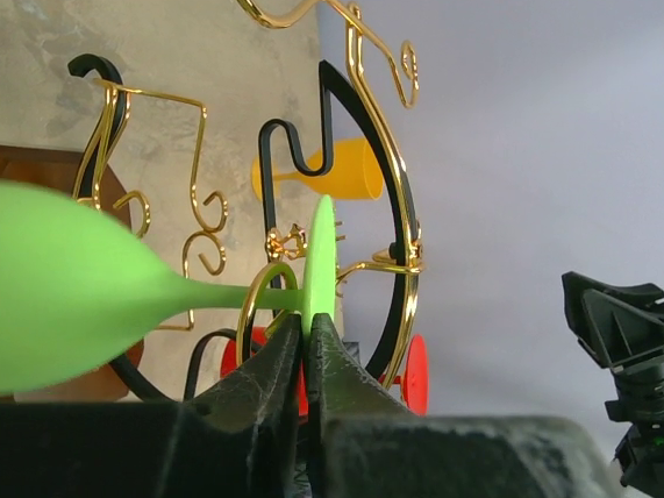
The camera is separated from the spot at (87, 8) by 0.391 m.
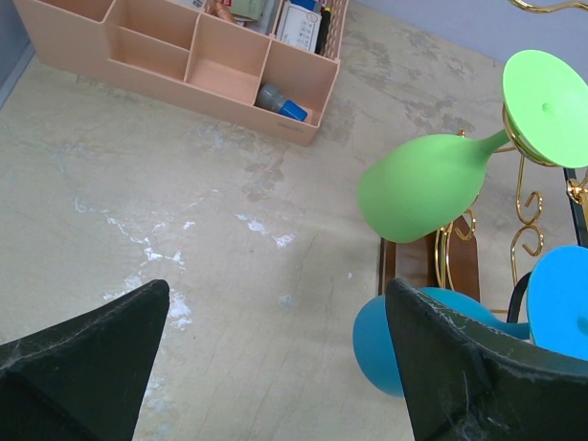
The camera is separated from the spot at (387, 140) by 0.532 m.
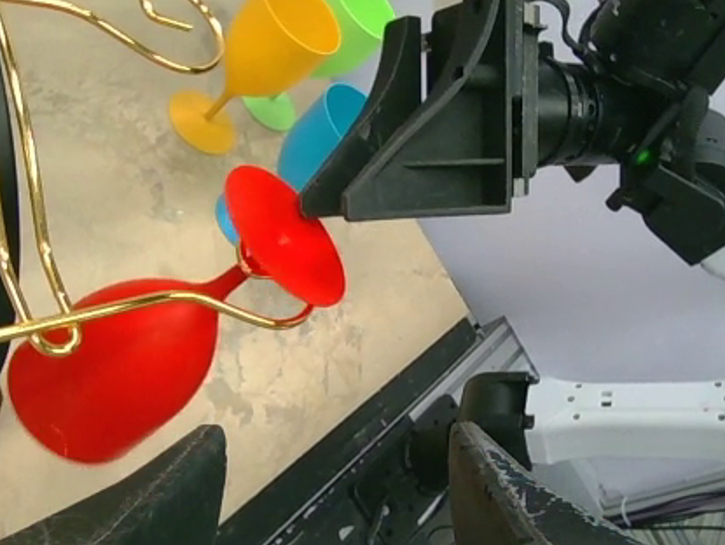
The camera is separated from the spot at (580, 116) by 0.361 m.
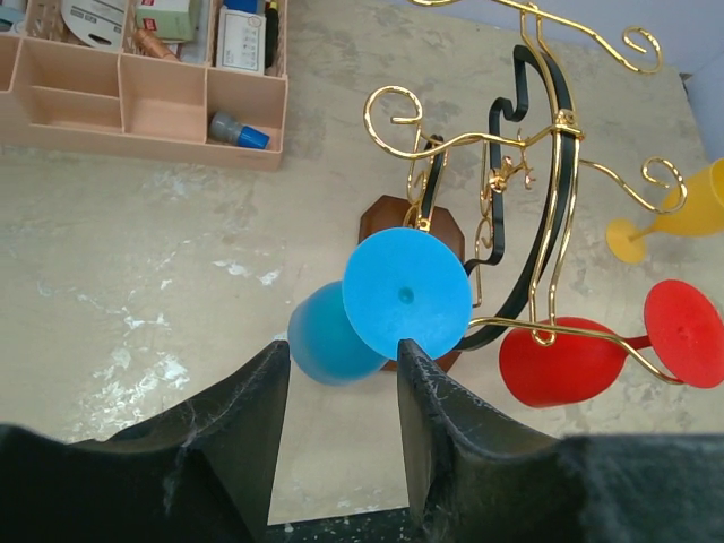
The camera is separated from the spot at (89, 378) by 0.412 m.
